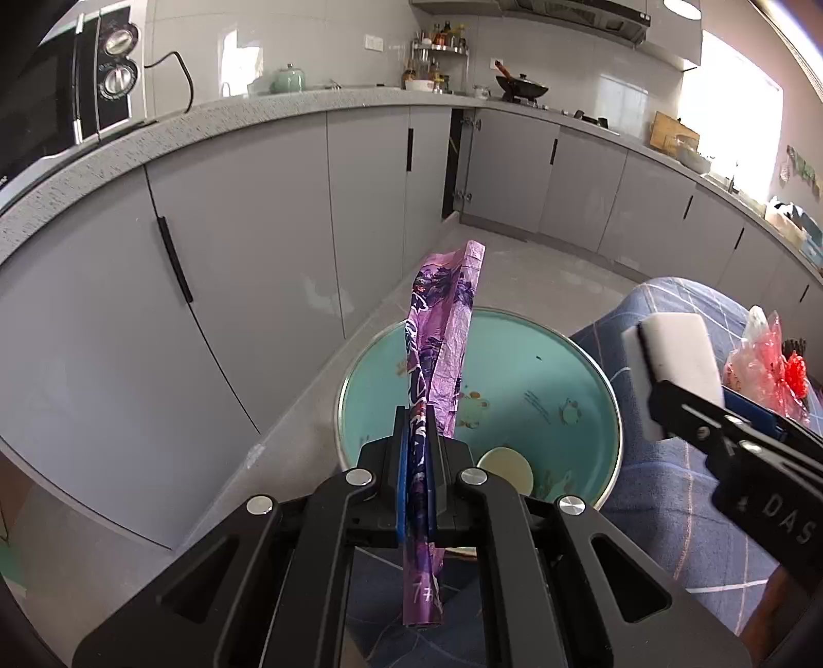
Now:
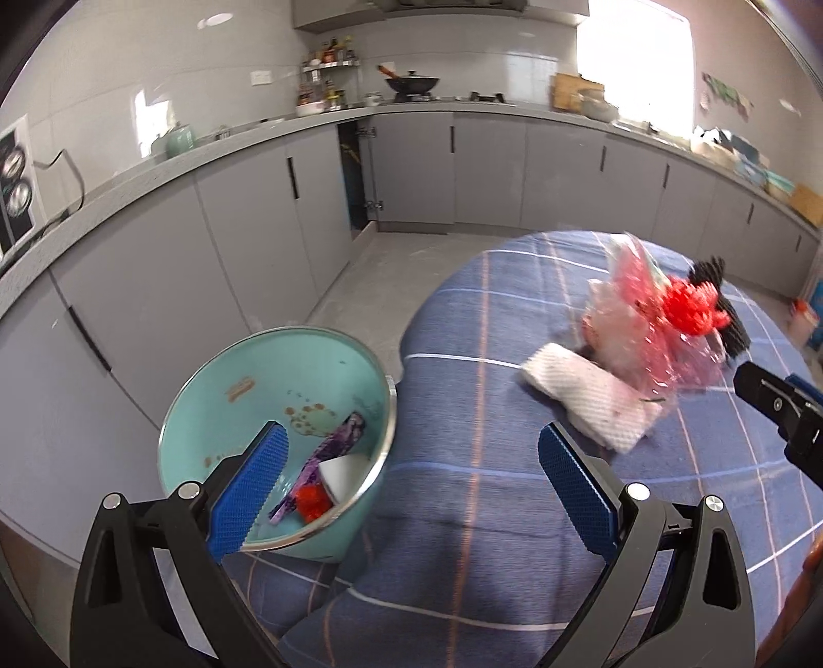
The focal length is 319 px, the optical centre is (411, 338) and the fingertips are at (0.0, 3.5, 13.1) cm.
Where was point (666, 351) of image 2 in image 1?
[782, 404]
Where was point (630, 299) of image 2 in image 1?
[767, 360]
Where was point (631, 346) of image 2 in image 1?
[763, 396]
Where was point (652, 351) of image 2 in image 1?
[777, 403]
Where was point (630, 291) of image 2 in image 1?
[767, 354]
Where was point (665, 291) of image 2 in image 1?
[786, 360]
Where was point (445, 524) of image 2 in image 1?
[679, 511]
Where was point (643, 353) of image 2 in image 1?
[770, 404]
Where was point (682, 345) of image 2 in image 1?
[790, 402]
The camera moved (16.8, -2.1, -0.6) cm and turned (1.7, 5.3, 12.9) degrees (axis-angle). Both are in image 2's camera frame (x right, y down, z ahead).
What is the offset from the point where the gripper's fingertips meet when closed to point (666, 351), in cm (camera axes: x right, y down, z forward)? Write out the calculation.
Match in image 1: (782, 404)
Lens distortion: too large to triangulate
Depth by eye ≈ 15.4 cm
Right of the camera ≈ 16.2 cm
Down from the camera ≈ 0.9 cm
Offset = (right, down, depth) − fingertips = (16.2, 0.9, 15.4) − (0.0, 3.5, 13.1) = (16.2, -2.6, 2.3) cm
If I closed now, would that point be between the fingertips? no
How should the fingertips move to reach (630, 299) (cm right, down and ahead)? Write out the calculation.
Match in image 1: (767, 360)
Lens distortion: too large to triangulate
Depth by eye ≈ 18.8 cm
Right of the camera ≈ 15.7 cm
Down from the camera ≈ -2.8 cm
Offset = (right, down, depth) − fingertips = (15.7, -2.8, 18.8) − (0.0, 3.5, 13.1) = (15.7, -6.3, 5.7) cm
If I closed now, would that point be between the fingertips? no
